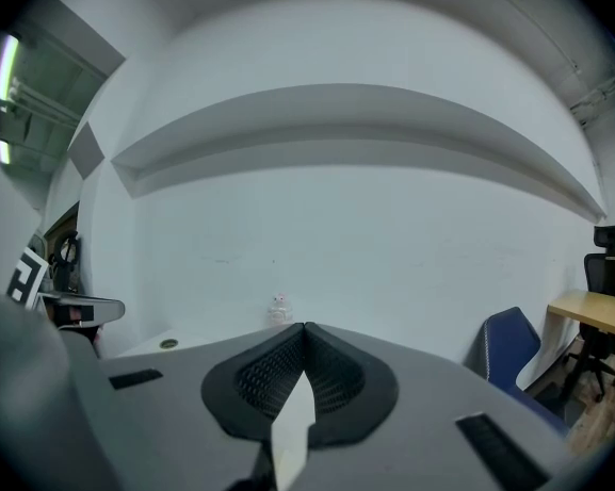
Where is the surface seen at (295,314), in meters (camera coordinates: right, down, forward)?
(-0.031, 0.186, 0.410)

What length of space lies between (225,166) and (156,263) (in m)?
0.435

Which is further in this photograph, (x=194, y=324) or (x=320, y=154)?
(x=194, y=324)

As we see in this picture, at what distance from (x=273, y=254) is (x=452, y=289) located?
51.7 centimetres

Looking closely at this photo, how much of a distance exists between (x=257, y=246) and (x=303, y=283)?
0.156 meters

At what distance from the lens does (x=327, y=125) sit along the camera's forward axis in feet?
1.272

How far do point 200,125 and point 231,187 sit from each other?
20.9 cm

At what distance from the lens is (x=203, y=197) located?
43.0 centimetres

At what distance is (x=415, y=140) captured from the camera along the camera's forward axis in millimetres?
364

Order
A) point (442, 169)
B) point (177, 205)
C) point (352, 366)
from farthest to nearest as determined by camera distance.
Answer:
point (177, 205), point (442, 169), point (352, 366)

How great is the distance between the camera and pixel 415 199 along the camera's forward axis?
370 millimetres

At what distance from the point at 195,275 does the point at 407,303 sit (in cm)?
62.6

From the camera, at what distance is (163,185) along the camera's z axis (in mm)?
449

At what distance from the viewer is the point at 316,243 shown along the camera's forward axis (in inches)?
15.75

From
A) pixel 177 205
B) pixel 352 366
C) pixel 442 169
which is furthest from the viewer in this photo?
pixel 177 205

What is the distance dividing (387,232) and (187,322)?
0.694m

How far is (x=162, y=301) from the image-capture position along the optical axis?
46.2 centimetres

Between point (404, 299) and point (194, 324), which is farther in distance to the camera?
point (194, 324)

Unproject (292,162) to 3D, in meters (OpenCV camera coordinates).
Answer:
(-0.039, -0.221, 0.401)

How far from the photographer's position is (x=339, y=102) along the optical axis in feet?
1.013

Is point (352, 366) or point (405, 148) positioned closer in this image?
point (352, 366)

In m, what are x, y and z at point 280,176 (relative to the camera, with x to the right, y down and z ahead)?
(-0.070, -0.183, 0.405)

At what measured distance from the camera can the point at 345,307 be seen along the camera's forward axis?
39.6cm
